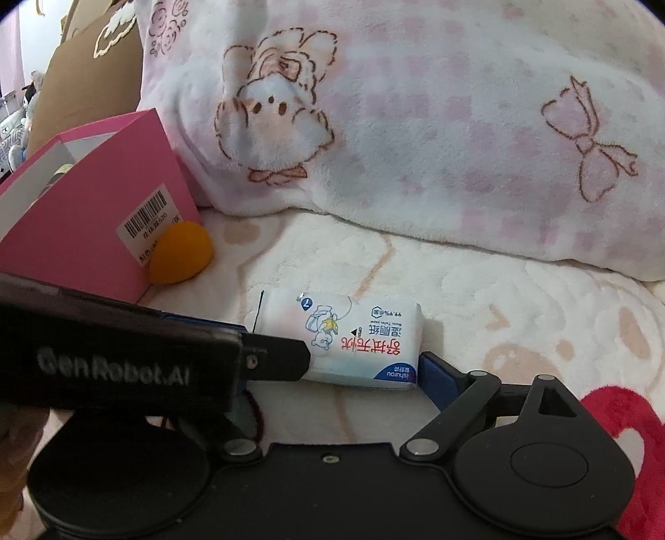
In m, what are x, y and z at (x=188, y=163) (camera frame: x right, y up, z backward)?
(-0.114, 0.101, -0.217)

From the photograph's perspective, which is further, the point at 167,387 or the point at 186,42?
the point at 186,42

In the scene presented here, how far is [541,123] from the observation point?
0.13m

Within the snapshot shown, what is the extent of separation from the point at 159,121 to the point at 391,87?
0.15m

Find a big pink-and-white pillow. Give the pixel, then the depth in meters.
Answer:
[416, 125], 0.163 meters

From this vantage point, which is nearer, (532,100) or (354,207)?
(532,100)

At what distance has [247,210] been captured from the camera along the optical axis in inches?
9.10

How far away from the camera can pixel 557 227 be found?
152 mm

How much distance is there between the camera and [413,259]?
7.32 inches

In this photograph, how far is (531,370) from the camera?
0.13 meters

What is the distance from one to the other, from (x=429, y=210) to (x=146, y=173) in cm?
18.9

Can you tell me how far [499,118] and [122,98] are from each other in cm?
46.4

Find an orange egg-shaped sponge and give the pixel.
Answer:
(181, 258)

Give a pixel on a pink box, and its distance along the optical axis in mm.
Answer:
[96,224], 149 mm

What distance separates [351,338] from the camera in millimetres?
134

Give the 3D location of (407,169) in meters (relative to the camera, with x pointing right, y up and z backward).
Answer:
(0.047, 0.073, -0.178)

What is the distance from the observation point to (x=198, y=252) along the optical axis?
0.20m

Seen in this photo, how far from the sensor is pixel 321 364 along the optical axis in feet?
0.44

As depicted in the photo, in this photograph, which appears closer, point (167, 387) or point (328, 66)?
point (167, 387)

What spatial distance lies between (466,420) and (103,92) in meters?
0.56
